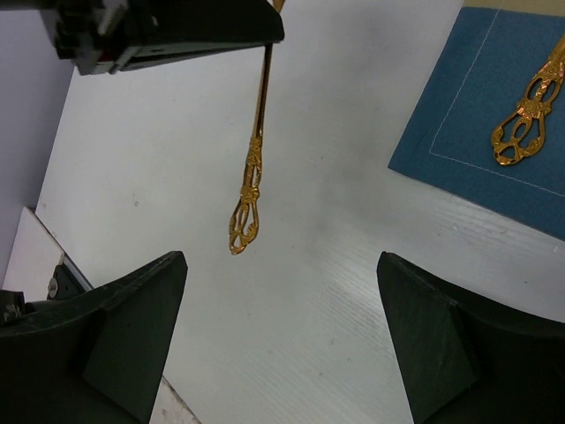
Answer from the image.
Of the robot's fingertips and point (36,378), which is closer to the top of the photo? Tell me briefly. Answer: The robot's fingertips are nearer the top of the photo than point (36,378).
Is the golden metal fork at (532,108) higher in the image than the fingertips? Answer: Yes.
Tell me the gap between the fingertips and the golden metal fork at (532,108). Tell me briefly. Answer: The gap is 16.6 cm.
